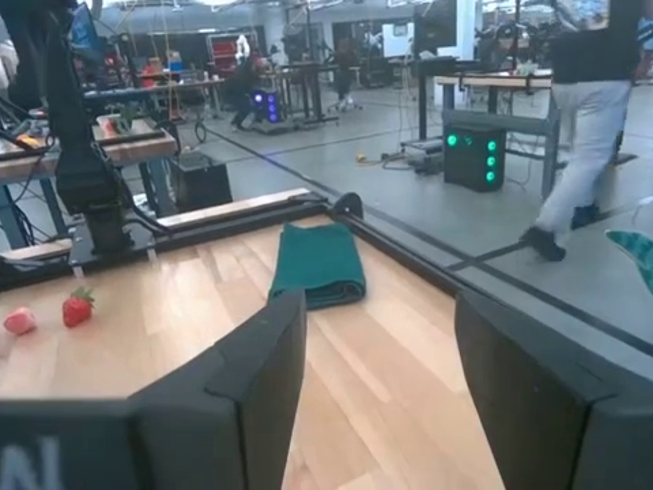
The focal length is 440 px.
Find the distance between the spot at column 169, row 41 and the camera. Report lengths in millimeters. 4699
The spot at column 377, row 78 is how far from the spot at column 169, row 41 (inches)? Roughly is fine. 90
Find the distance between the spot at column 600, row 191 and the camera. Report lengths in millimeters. 3061
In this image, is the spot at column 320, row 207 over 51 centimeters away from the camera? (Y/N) Y
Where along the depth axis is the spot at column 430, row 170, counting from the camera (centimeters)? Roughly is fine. 374
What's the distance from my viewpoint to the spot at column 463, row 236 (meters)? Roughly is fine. 2.61
